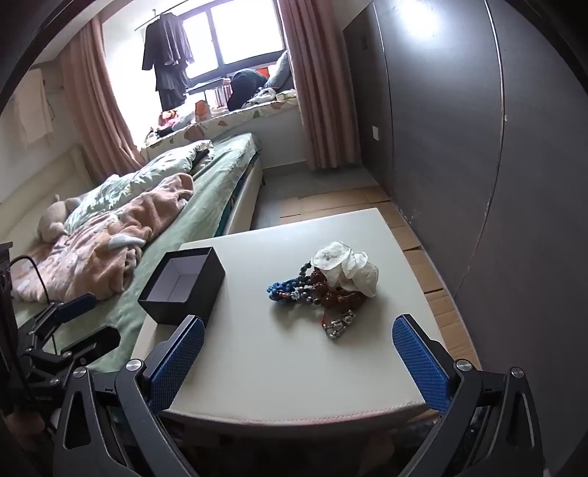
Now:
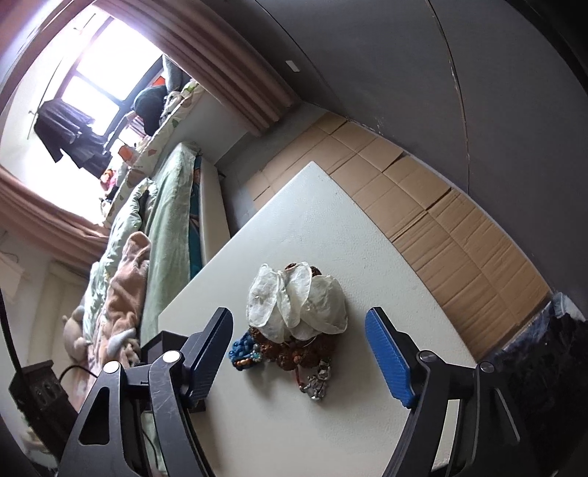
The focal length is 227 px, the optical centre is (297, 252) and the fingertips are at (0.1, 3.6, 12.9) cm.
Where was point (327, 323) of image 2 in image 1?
[366, 287]
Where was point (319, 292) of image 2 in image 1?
[366, 270]
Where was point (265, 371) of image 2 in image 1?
[294, 310]
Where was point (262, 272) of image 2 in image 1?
[334, 244]
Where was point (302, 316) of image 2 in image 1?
[355, 275]
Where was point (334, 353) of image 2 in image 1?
[359, 308]
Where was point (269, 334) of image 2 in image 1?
[328, 277]
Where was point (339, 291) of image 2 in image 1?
[377, 275]
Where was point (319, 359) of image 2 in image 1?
[349, 308]
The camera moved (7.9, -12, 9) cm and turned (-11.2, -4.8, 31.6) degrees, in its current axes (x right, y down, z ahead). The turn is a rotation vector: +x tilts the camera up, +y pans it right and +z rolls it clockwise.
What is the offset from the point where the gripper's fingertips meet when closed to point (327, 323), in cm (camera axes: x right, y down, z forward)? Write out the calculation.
In image 1: (366, 287)
Lens distortion: small
Corrected for the turn = (366, 287) rotated by (11.2, 4.8, -31.6) degrees = (383, 197)
Parallax in y = 197 − 323 = -126 px
Pixels from centre = 197 − 252 = -55 px
Depth = (focal length × move down − pixels from centre × move ahead) / parallax = (227 × (-12) − (-55) × 9) / (-126) = (-2724 − (-495)) / (-126) = -2229 / (-126) = 17.7 cm
Right of the camera ≈ 2.4 cm
Down from the camera ≈ 5.7 cm
From the fingertips = (right, down, depth) − fingertips = (2.4, 5.7, 17.7) − (0.1, 3.6, 12.9) = (2.3, 2.1, 4.8) cm
Would the fingertips close on that exact spot? no
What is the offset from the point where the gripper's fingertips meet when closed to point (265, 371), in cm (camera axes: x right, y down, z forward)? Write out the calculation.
In image 1: (294, 310)
Lens distortion: too large to triangulate
Depth ≈ 21.5 cm
Right of the camera ≈ -3.3 cm
Down from the camera ≈ 12.5 cm
From the fingertips = (right, down, depth) − fingertips = (-3.3, 12.5, 21.5) − (0.1, 3.6, 12.9) = (-3.4, 8.9, 8.6) cm
Would the fingertips close on that exact spot? no
